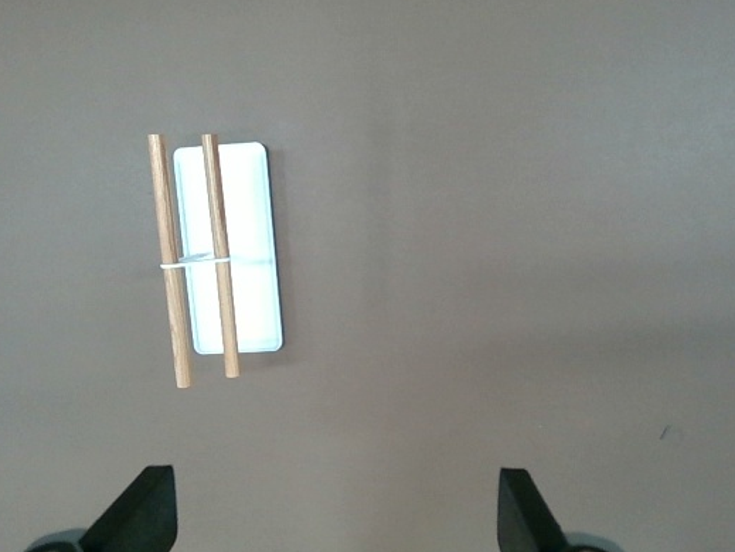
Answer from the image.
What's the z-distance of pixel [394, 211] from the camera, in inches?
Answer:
The camera is 24.8 inches from pixel [394, 211].
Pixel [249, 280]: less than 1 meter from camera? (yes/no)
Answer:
yes
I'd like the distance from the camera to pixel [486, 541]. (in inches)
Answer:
Roughly 26.2 inches from the viewpoint.
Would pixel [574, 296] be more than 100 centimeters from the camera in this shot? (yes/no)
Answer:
no
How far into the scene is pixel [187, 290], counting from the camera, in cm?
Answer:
It's 65.1 centimeters away.
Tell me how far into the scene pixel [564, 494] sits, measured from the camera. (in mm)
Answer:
Its depth is about 654 millimeters.
